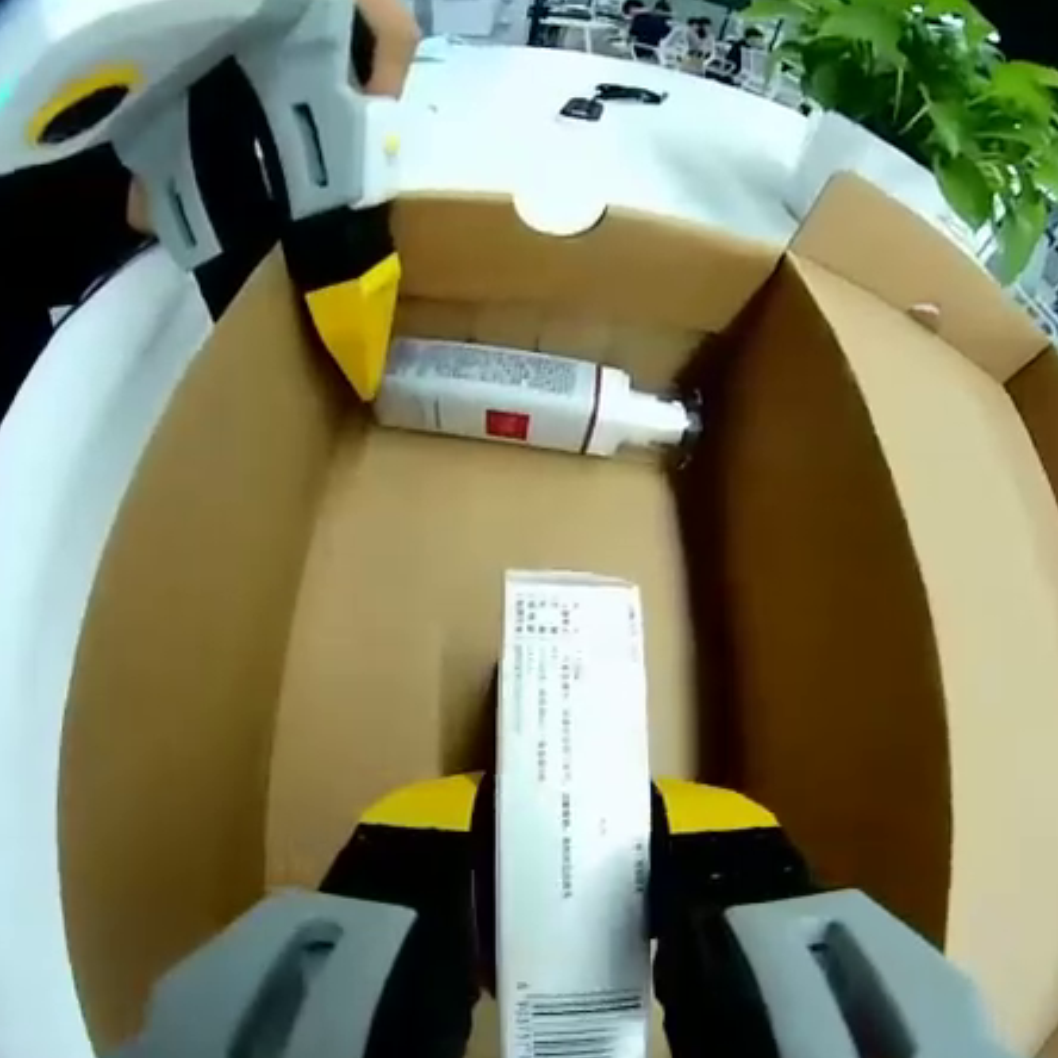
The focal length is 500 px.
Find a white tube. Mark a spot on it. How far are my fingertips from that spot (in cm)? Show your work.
Where the fingertips would meet: pixel (583, 761), depth ~ 12.8 cm
White tube: pixel (444, 389), depth ~ 16.9 cm
Forward = object depth - fingertip depth = 16.9 - 12.8 = 4.1 cm
Right of the fingertips ~ -4.6 cm
Down from the fingertips ~ -11.4 cm
Distance = sqrt(forward**2 + right**2 + down**2) = sqrt(4.1**2 + (-4.6)**2 + (-11.4)**2) = 13.0 cm
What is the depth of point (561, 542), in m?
0.179
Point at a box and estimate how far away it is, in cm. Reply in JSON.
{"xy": [904, 615], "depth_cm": 8.6}
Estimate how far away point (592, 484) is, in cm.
19.0
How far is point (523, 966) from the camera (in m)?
0.068
